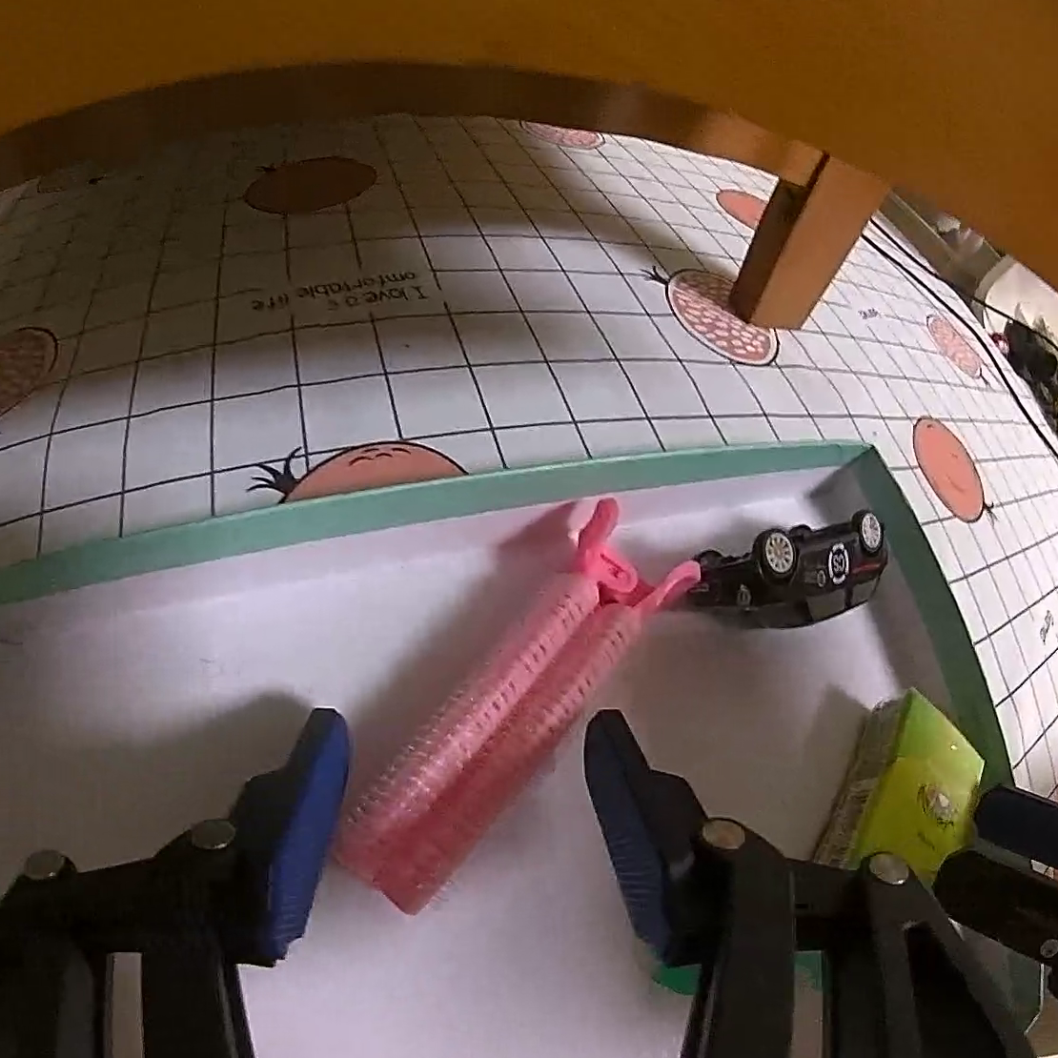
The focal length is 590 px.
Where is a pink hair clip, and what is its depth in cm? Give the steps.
Pixel: (513, 701)
Edge pixels: (471, 674), (557, 745)
Size in the image = sqrt((557 - 471)**2 + (745 - 674)**2) = 112 px
True size ~ 2.4 cm
Depth = focal length * true size / size in the image = 590 * 2.4 / 112 = 12.6 cm
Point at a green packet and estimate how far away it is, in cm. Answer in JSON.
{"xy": [913, 797], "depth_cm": 11.8}
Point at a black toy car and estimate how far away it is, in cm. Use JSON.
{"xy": [799, 578], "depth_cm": 13.6}
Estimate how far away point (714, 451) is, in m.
0.152
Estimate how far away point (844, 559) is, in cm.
14.2
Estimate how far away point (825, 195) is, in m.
0.168
